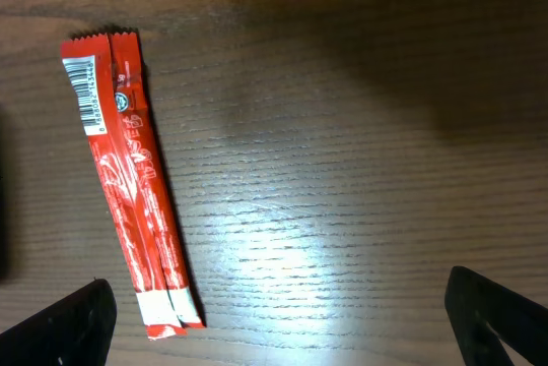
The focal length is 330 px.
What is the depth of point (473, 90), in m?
0.131
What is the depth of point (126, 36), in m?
0.136
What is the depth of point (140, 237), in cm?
15.9
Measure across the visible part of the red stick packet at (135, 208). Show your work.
Actual size ~ 15.2 cm
Endpoints: (96, 35), (165, 335)
Size in pixels = sqrt((165 - 96)**2 + (335 - 35)**2) = 308 px
